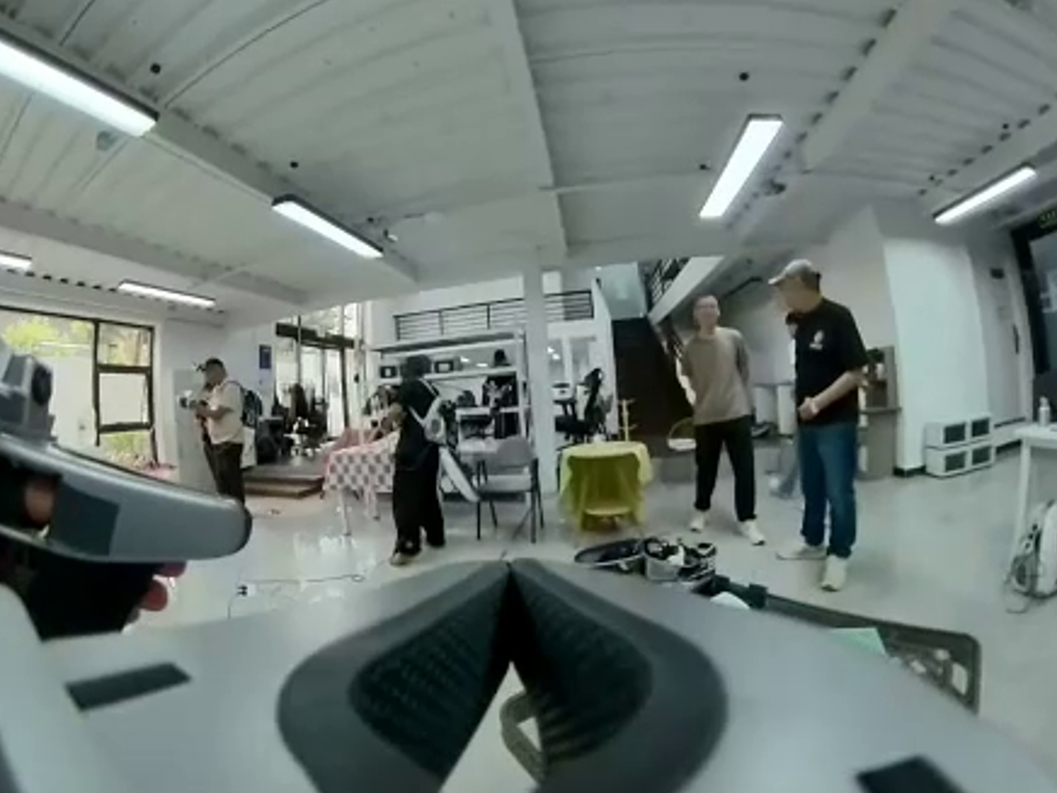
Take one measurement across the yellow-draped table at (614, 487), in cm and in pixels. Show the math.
Physical span: about 62.0 cm
Edge pixels: (561, 487), (648, 487)
Span in the image = 648 - 561 = 87 px
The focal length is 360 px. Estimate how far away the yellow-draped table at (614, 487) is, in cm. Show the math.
Distance = focal length * physical span / span in the image = 360 * 62.0 / 87 = 256.6 cm
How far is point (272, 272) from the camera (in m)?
3.988
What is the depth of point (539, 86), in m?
1.769
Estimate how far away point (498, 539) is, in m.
2.726
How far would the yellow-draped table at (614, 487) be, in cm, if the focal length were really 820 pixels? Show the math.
Distance = focal length * physical span / span in the image = 820 * 62.0 / 87 = 584.4 cm
